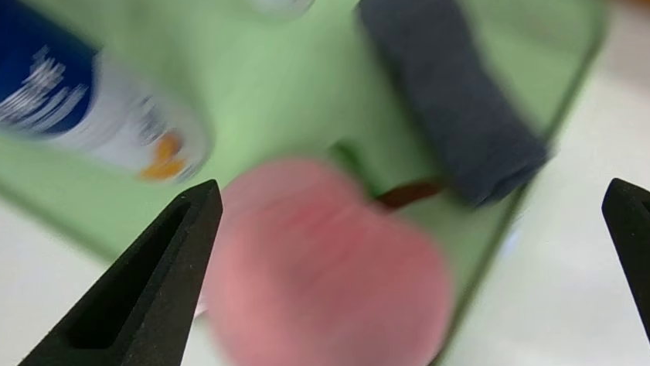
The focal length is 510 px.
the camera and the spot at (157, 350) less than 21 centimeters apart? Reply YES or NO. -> YES
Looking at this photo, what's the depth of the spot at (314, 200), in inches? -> Its depth is about 8 inches.
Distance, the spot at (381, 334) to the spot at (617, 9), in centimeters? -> ~23 centimeters
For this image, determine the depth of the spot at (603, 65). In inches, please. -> 11 inches, roughly.
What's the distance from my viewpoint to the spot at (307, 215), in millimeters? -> Its depth is about 211 millimeters.
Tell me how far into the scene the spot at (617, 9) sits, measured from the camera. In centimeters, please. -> Somewhere near 28 centimeters.
